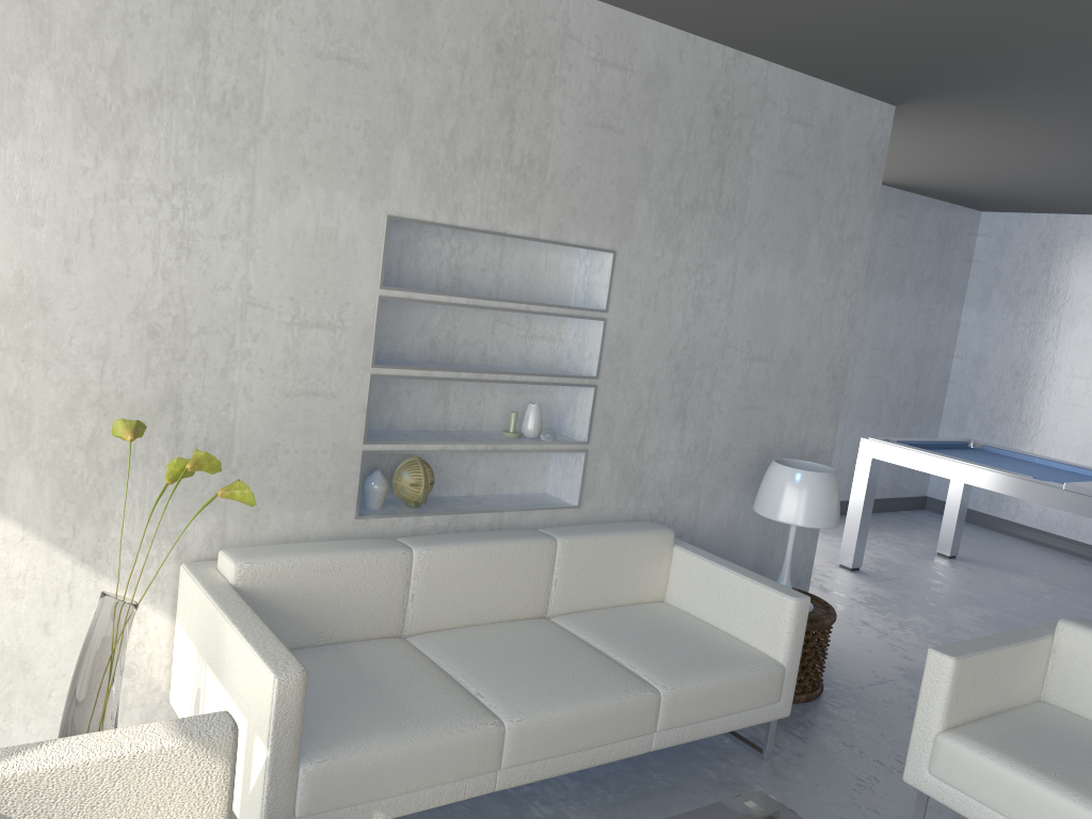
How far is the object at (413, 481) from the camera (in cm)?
331.5
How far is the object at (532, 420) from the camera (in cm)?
357.3
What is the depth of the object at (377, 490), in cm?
325.1
